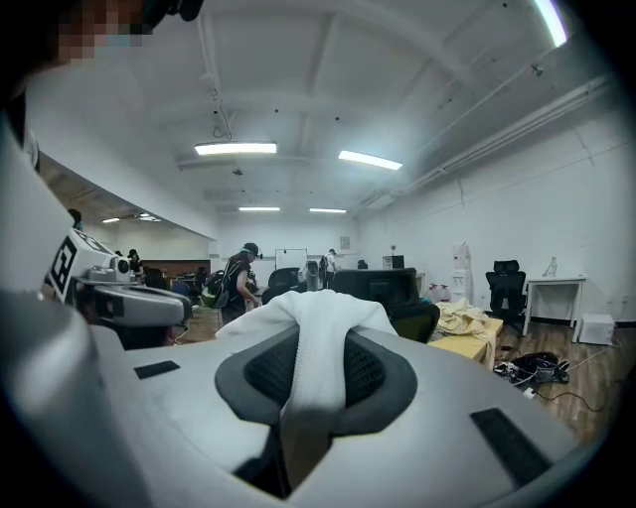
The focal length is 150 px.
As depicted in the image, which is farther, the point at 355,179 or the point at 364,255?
the point at 364,255

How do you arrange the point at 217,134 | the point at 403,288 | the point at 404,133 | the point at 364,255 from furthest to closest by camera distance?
the point at 364,255 → the point at 404,133 → the point at 217,134 → the point at 403,288

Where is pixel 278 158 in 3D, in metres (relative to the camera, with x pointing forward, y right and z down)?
(3.176, -0.956, -2.238)

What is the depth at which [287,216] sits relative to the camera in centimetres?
589.9

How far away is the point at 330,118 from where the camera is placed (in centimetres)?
231.3

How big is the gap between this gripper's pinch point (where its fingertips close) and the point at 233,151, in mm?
2800

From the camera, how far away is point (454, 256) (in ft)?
8.367

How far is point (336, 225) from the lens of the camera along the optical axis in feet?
20.128

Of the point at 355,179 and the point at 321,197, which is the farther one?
the point at 321,197

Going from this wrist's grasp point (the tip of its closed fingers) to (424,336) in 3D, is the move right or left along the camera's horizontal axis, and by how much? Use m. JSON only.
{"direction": "right", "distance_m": 0.466}

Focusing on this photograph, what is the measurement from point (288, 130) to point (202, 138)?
5.995ft

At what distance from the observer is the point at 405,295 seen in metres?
0.541

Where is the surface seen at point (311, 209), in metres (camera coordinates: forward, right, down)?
(5.601, -0.282, -1.613)

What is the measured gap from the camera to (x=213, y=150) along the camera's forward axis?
5.917 ft

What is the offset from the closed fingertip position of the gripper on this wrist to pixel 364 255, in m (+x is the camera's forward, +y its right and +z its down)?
(5.999, 1.894, 0.092)

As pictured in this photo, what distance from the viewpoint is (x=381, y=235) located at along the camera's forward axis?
5.249 meters

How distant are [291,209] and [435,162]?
4.876 m

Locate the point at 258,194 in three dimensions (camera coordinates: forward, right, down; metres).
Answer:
(4.799, -2.070, -1.973)

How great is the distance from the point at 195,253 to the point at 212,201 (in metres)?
1.947

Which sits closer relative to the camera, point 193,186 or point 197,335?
point 197,335

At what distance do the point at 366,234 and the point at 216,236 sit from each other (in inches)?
240.98

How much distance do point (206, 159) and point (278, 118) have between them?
2037 mm

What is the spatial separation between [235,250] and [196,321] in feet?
10.701

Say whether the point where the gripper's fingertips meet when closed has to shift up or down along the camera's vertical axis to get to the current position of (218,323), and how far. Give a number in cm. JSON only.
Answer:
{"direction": "down", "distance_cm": 158.5}

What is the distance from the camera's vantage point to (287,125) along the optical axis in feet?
7.918

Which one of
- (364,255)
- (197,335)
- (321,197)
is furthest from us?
(364,255)

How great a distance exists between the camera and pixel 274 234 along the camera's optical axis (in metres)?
5.818
